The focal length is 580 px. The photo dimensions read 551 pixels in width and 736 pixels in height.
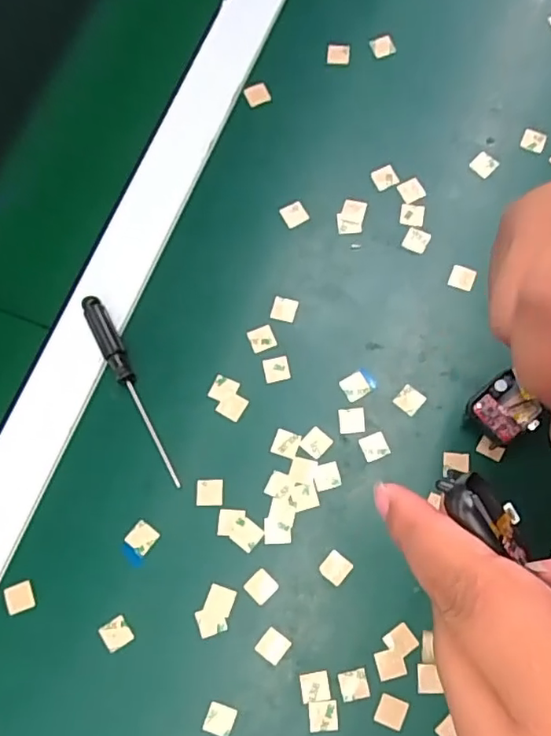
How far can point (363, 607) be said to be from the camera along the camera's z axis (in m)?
0.31

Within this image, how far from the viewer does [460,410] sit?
13.57 inches

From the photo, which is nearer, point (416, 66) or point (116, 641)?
point (116, 641)

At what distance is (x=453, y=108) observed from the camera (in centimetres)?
42.8

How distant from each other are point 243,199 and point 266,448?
173 millimetres

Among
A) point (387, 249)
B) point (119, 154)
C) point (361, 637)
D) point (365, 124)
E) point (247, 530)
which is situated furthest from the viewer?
point (119, 154)

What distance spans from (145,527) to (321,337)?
159 mm

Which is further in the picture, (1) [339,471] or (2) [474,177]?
(2) [474,177]

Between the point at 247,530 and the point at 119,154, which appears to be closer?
the point at 247,530

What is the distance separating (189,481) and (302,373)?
3.79 inches

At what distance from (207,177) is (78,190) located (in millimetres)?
481

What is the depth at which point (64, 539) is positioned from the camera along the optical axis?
349 mm

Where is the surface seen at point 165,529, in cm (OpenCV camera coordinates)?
(-6.5, 9.7, 34.3)

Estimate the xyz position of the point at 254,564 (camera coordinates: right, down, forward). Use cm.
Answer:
(-1.3, 11.5, 32.8)

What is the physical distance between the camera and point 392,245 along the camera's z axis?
0.39 meters

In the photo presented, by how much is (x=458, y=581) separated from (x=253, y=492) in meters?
0.22

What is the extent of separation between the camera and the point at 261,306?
387 mm

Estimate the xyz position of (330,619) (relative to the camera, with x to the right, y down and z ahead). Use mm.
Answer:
(31, 143, 312)

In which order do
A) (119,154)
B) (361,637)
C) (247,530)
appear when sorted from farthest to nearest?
(119,154) > (247,530) > (361,637)

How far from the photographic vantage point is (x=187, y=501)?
13.68 inches

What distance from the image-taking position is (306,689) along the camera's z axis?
29.9 cm

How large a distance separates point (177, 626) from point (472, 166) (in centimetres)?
35.3

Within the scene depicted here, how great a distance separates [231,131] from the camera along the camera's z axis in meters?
0.44
